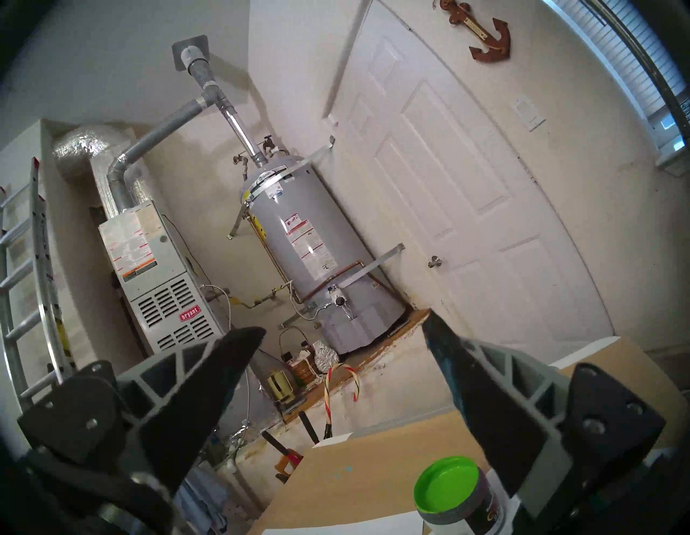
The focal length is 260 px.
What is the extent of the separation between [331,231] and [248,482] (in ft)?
5.087

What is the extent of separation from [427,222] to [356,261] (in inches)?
20.80

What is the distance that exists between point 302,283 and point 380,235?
0.642m

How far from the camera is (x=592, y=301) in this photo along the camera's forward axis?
33.94 inches

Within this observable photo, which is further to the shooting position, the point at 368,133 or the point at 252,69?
the point at 252,69

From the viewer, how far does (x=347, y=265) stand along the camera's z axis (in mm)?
1769

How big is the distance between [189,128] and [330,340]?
2.370 m

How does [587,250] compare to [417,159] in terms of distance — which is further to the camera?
[417,159]

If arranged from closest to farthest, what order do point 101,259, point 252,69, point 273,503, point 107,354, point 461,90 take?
point 273,503
point 461,90
point 107,354
point 101,259
point 252,69

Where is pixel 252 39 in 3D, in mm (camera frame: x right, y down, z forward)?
(-740, -1840, 1896)

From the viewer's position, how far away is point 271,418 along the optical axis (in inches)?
56.91

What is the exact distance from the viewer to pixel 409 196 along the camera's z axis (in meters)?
1.481

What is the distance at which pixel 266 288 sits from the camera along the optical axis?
2.150 m

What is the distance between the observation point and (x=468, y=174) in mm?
1111

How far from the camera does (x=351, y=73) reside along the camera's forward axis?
4.408 feet

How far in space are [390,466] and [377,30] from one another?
1.549 m

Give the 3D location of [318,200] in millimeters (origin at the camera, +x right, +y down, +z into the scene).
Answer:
(-170, -441, 1885)

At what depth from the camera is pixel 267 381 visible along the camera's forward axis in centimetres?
159.6

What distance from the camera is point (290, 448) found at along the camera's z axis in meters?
1.266

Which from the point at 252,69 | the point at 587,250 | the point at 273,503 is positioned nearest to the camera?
the point at 273,503

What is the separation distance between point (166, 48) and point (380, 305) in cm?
246.3

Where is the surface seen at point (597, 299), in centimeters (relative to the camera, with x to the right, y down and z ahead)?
(97.9, 14.6, 83.6)

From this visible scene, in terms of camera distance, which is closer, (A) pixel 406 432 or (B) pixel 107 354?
(A) pixel 406 432
